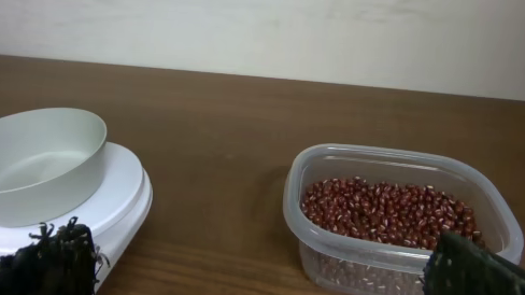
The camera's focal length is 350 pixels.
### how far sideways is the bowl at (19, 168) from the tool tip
Left: 23.0 cm.

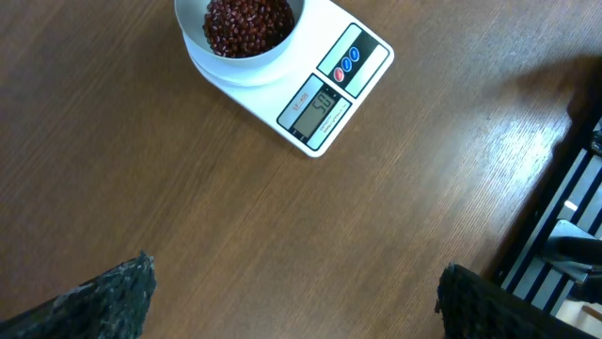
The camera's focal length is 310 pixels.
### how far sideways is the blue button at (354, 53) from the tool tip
Right: 5.8 cm.

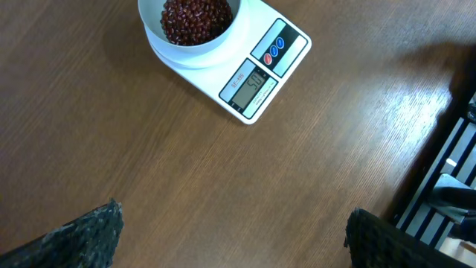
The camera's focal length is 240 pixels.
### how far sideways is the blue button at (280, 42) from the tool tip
Right: 5.8 cm.

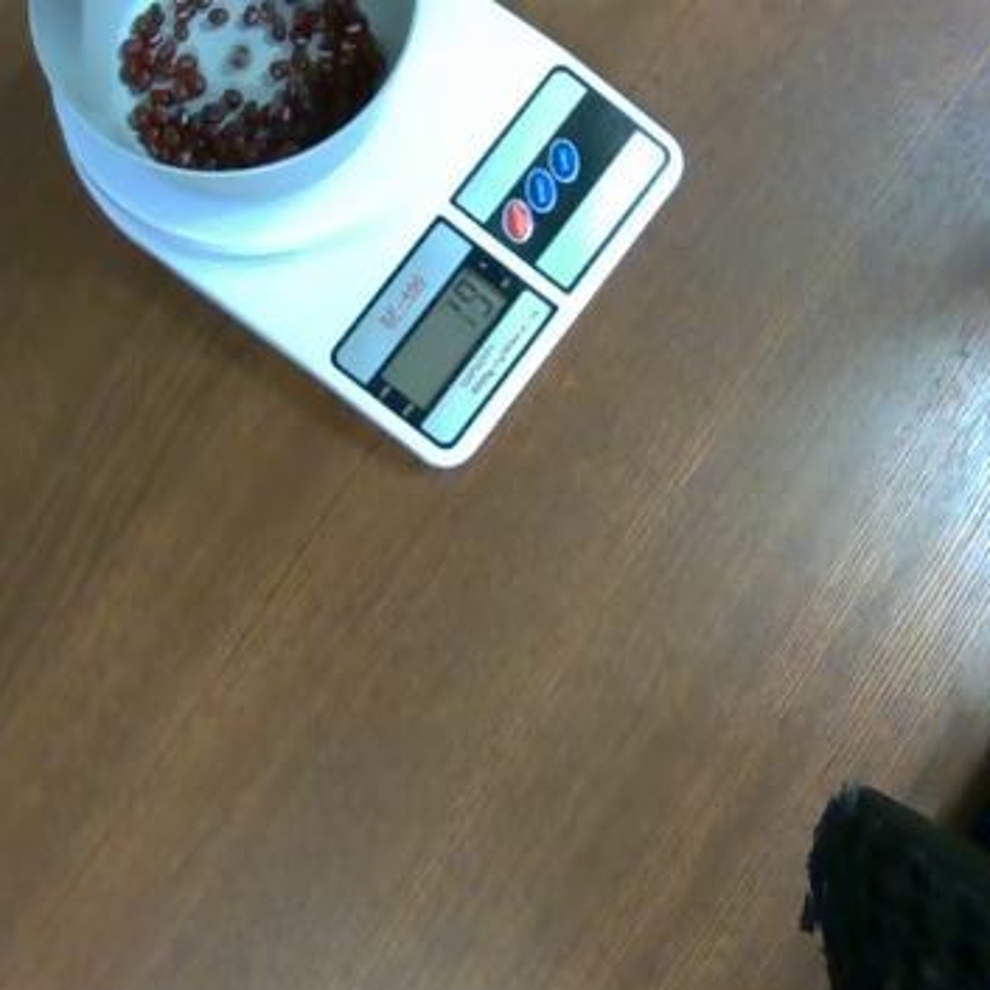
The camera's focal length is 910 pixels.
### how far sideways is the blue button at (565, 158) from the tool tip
Right: 6.0 cm.

